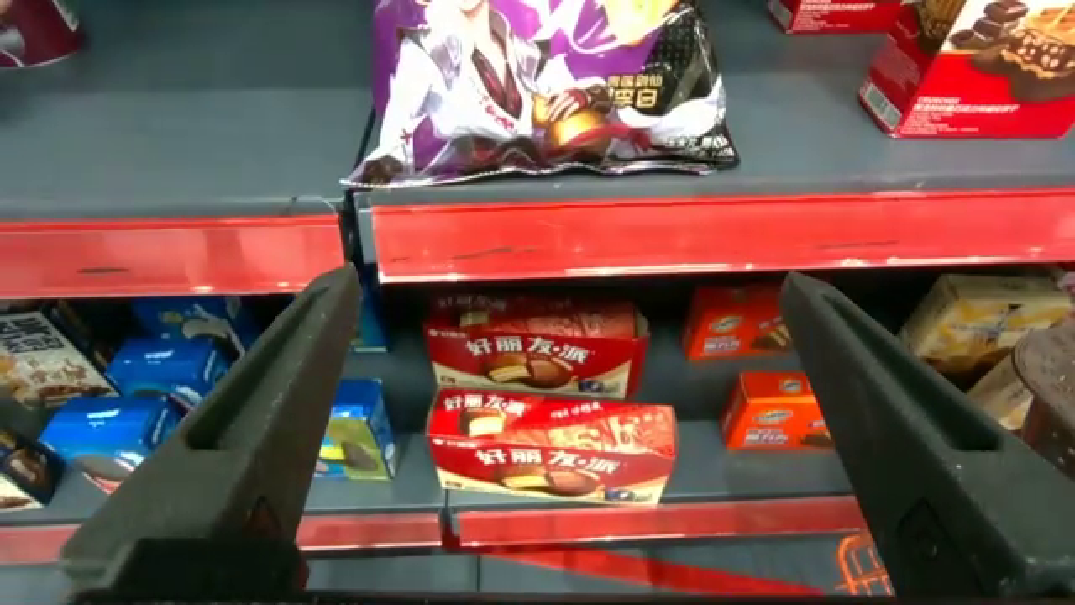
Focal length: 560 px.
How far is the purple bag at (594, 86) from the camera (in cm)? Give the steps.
Actual size ~ 16.9 cm
Endpoints: (376, 93), (721, 83)
Apparent size = sqrt((721 - 376)**2 + (93 - 83)**2) = 345 px
Depth = focal length * actual size / apparent size = 560 * 16.9 / 345 = 27.4 cm
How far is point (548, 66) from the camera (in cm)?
25.3
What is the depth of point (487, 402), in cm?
58.8
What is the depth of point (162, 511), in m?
0.065
